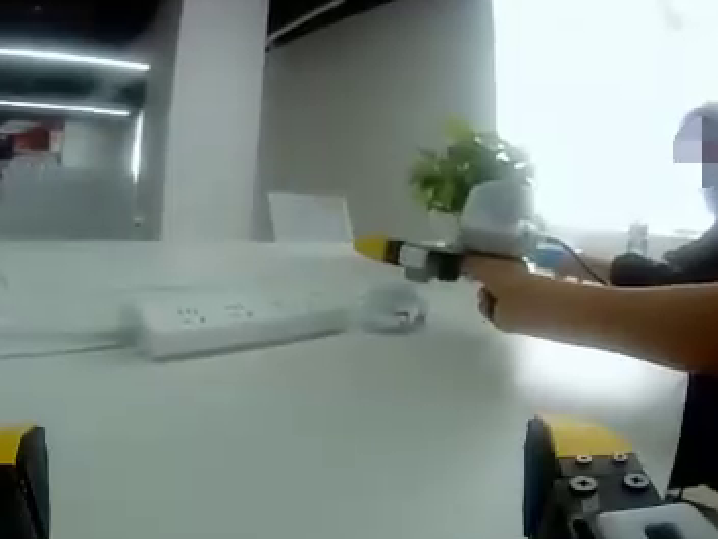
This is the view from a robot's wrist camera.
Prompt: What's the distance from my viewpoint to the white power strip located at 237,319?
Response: 329 mm

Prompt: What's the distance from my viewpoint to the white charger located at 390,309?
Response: 488 mm

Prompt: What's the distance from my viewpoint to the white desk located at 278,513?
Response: 155 mm

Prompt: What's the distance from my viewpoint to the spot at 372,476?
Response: 191 mm

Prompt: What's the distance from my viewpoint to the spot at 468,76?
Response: 2080 mm

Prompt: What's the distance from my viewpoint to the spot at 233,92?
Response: 2800 mm

